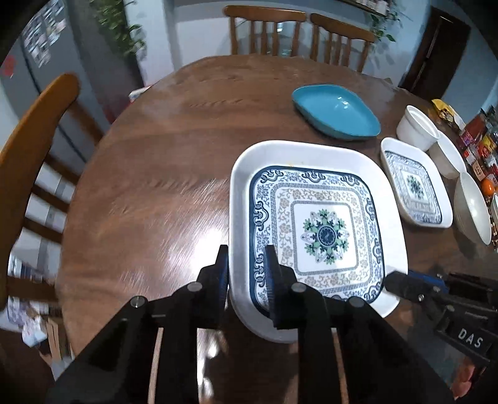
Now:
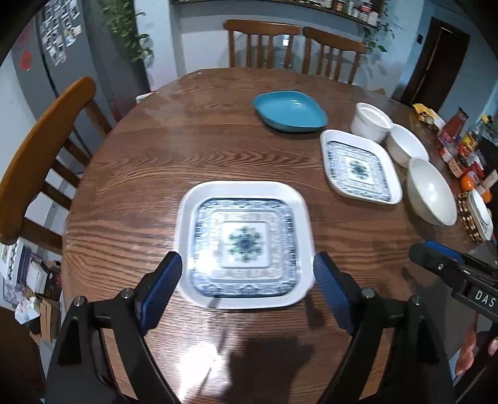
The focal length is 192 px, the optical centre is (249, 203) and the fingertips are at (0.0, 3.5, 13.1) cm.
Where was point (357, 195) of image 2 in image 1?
[419, 220]
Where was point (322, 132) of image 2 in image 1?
[380, 142]
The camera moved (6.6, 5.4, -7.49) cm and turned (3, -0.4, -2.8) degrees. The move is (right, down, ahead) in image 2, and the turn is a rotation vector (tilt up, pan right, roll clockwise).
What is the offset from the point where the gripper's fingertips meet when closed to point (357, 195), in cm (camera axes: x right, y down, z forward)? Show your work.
In image 1: (419, 220)
Lens distortion: too large to triangulate
Estimated depth ≈ 24.4 cm
Right of the camera ≈ 15.4 cm
Down from the camera ≈ -1.2 cm
Offset = (right, down, depth) - fingertips = (15.4, -1.2, 24.4) - (0.0, 3.5, 13.1) = (15.4, -4.7, 11.3) cm
Between the fingers? no
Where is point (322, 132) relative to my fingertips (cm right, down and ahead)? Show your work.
In image 1: (380, 142)
Lens distortion: too large to triangulate
Estimated depth ≈ 29.4 cm
Right of the camera ≈ 12.4 cm
Down from the camera ≈ -12.1 cm
Offset = (right, down, depth) - fingertips = (12.4, -12.1, 29.4) - (0.0, 3.5, 13.1) = (12.4, -15.6, 16.3) cm
Between the fingers? no
